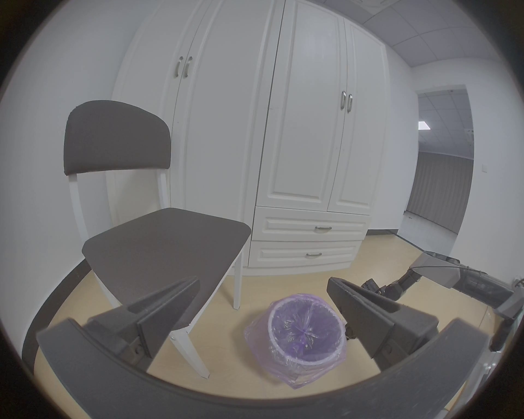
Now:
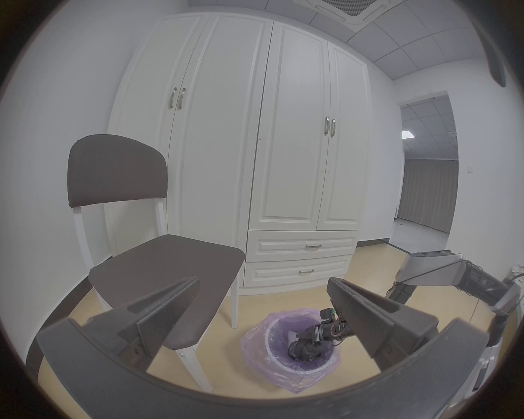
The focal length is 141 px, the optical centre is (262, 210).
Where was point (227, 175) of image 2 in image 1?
[234, 146]
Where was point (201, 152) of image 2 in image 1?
[207, 122]
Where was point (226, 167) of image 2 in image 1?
[233, 137]
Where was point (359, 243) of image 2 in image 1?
[368, 231]
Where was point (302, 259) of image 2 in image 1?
[311, 241]
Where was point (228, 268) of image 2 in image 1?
[232, 242]
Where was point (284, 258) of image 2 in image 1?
[292, 239]
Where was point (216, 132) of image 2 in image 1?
[224, 100]
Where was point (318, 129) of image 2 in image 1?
[334, 103]
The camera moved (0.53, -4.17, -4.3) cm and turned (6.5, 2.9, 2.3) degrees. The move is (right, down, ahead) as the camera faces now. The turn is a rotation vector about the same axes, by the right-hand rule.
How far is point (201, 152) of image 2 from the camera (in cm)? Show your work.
In image 1: (207, 122)
Lens distortion: too large to triangulate
Depth: about 57.5 cm
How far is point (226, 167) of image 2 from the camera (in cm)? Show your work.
In image 1: (233, 137)
Lens distortion: too large to triangulate
Depth: about 61.6 cm
